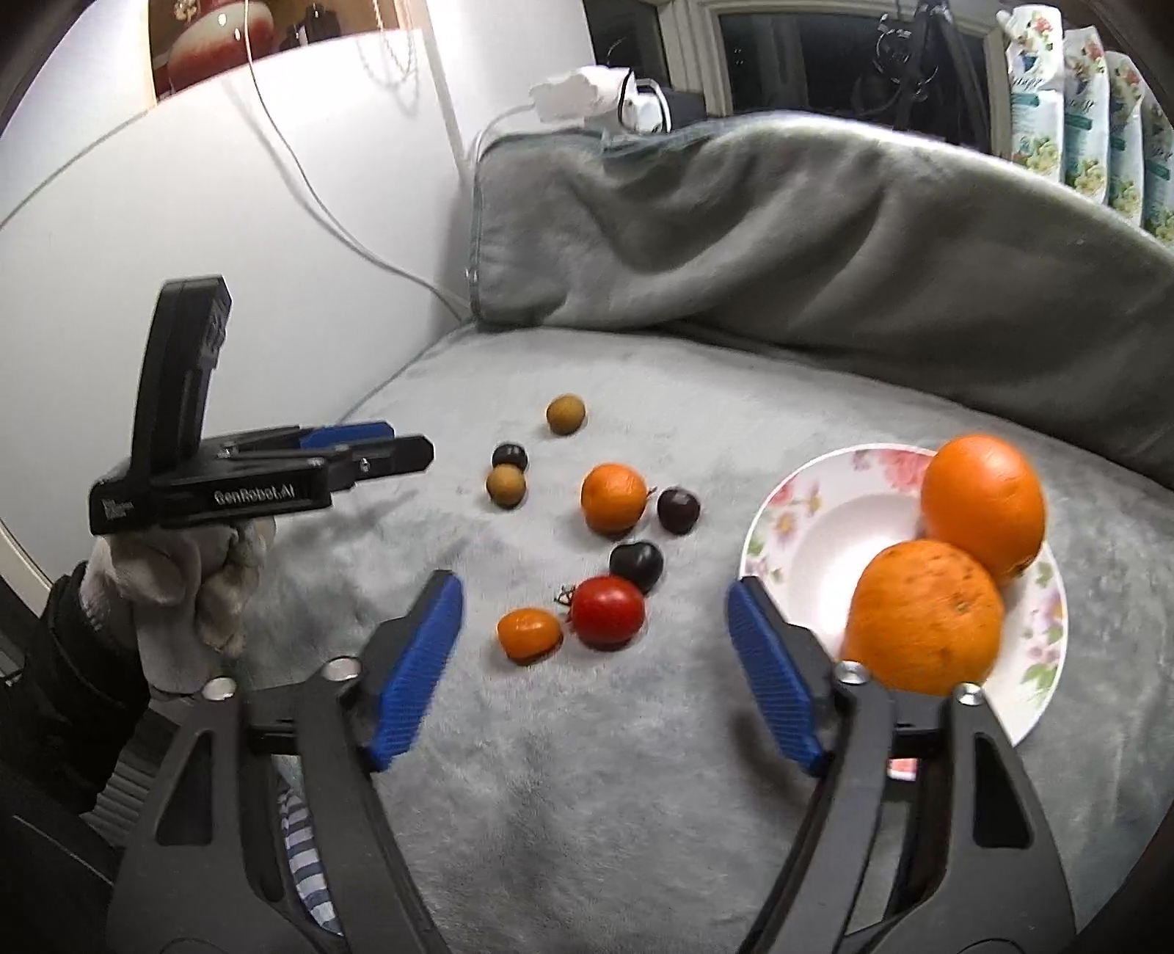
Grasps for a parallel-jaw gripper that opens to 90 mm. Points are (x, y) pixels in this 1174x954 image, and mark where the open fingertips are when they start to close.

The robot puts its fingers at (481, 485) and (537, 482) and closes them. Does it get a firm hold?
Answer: Yes

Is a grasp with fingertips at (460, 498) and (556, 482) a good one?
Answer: Yes

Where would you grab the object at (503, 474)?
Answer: [[478, 495], [536, 482]]

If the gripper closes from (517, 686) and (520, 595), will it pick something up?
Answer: Yes

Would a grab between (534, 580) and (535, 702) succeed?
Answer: Yes

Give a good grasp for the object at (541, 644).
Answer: [[531, 600], [537, 677]]

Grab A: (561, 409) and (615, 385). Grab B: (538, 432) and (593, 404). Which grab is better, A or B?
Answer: B

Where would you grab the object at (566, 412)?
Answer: [[524, 423], [611, 413]]

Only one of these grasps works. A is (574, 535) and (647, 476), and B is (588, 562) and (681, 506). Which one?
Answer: A

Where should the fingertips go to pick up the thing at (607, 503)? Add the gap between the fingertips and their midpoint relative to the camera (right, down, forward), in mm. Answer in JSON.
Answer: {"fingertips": [[566, 517], [666, 498]], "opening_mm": 57, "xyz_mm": [14, 25, 251]}

